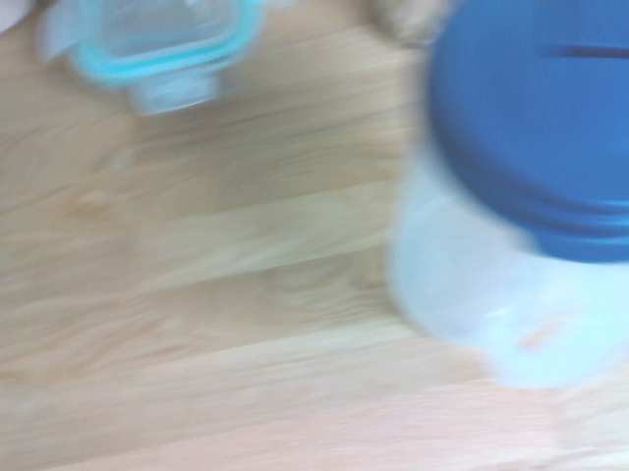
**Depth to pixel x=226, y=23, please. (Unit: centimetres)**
42.0 centimetres from the camera.

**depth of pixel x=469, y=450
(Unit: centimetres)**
I'd estimate 36.2 centimetres.

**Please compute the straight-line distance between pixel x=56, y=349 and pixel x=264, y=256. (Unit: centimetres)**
It's about 14.8 centimetres.

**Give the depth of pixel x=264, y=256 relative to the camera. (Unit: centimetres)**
Its depth is about 41.2 centimetres.

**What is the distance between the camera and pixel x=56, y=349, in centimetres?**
The depth is 39.2 centimetres.

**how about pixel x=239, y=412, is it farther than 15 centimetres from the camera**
yes

